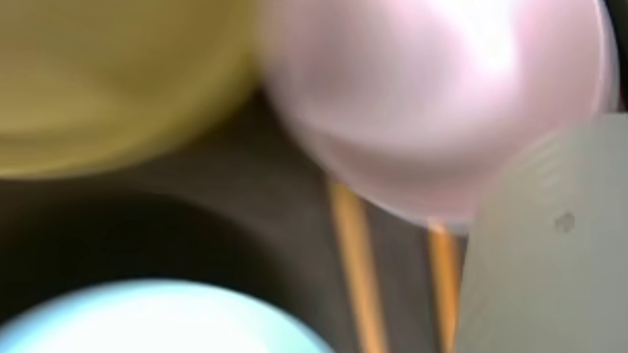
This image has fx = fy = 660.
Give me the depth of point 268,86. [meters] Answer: Close to 0.251m.
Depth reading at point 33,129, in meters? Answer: Roughly 0.234m.
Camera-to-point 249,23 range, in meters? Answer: Close to 0.252m.
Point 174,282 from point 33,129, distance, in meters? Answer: Straight line: 0.066m.
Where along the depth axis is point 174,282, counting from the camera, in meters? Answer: That's 0.237m.
